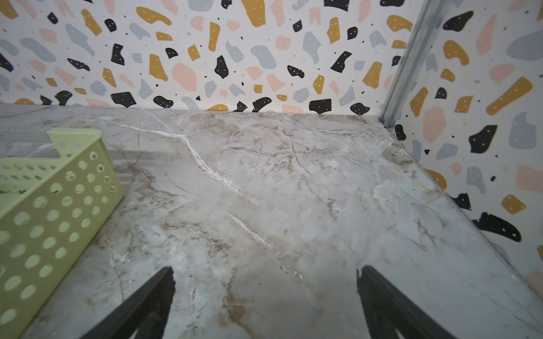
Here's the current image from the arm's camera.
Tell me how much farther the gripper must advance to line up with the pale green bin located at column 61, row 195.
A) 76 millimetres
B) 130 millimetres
A)
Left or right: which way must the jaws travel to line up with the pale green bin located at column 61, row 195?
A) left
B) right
A)
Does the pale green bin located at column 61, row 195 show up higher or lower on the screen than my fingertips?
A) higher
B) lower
A)
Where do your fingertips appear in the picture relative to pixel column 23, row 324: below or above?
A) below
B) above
B)
